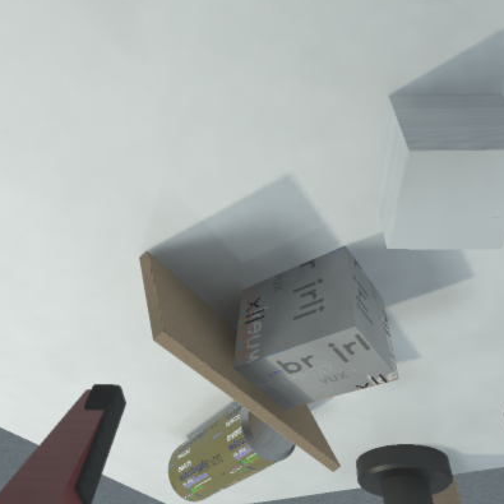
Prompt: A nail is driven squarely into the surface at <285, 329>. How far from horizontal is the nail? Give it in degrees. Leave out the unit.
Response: 0

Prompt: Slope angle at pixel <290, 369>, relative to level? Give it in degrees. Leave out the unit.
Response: 0

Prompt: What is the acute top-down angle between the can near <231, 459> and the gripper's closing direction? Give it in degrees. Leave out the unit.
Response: 55

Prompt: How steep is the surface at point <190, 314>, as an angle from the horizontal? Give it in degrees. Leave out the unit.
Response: 63

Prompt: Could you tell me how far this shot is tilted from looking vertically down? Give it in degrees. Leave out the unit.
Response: 43

